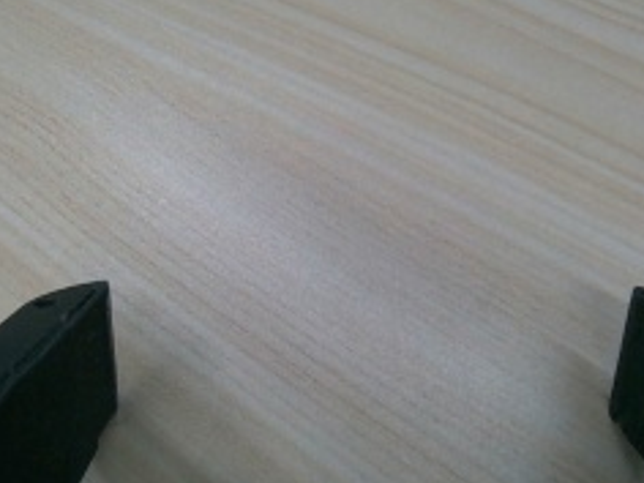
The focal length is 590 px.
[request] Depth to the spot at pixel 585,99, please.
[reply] Roughly 5.3in from the viewpoint.
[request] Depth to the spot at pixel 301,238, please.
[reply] Roughly 4.6in from the viewpoint.
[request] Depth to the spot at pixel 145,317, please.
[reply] Roughly 4.2in from the viewpoint.
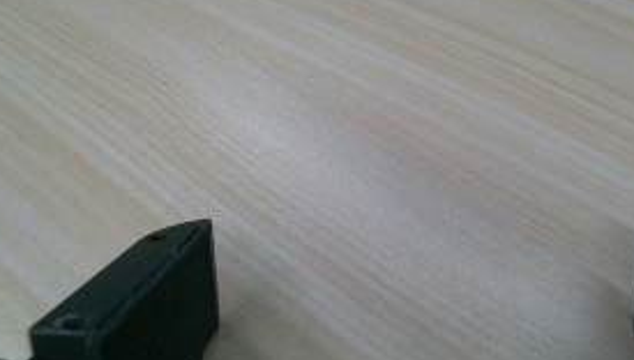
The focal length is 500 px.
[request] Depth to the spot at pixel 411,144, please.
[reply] Roughly 4.7in from the viewpoint.
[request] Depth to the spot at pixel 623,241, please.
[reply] Roughly 4.0in from the viewpoint.
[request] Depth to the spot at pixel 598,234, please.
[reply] Roughly 4.1in from the viewpoint.
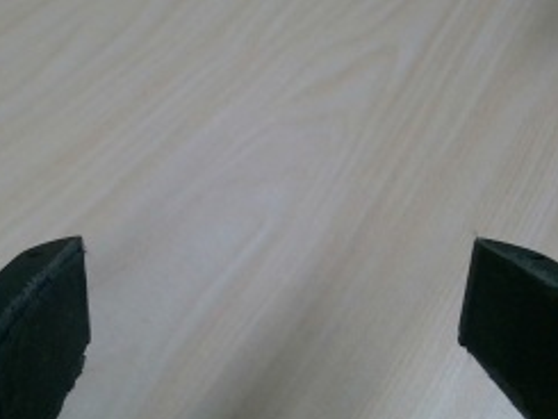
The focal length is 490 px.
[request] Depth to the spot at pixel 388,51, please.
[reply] Roughly 10.2in from the viewpoint.
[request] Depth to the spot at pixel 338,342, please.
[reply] Roughly 7.0in from the viewpoint.
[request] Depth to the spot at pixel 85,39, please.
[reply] Roughly 9.6in from the viewpoint.
